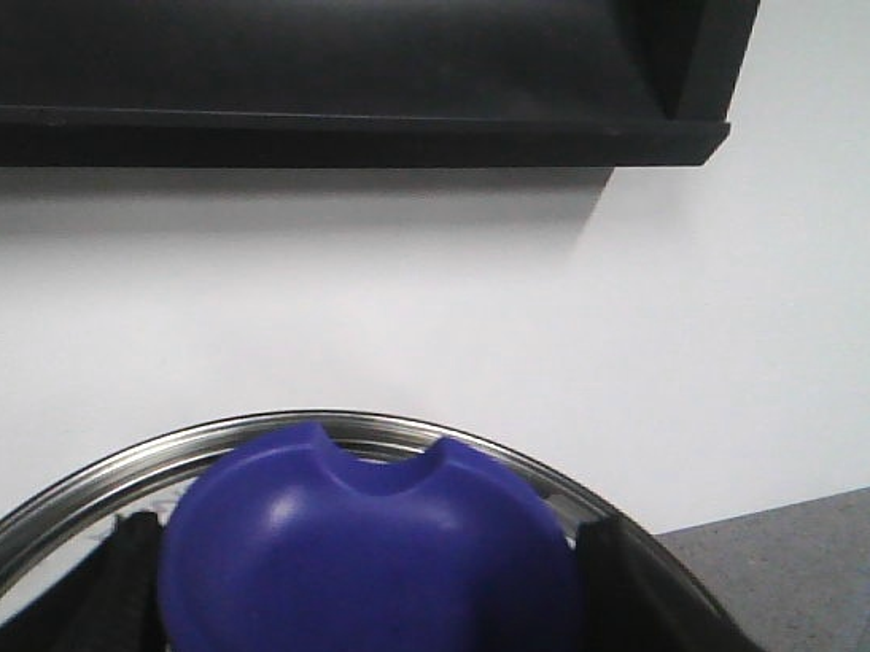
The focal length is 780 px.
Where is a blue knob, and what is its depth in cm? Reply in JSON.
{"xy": [368, 613], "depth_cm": 11.6}
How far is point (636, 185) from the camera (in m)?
0.479
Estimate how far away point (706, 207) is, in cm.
50.9
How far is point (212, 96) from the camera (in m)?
0.307
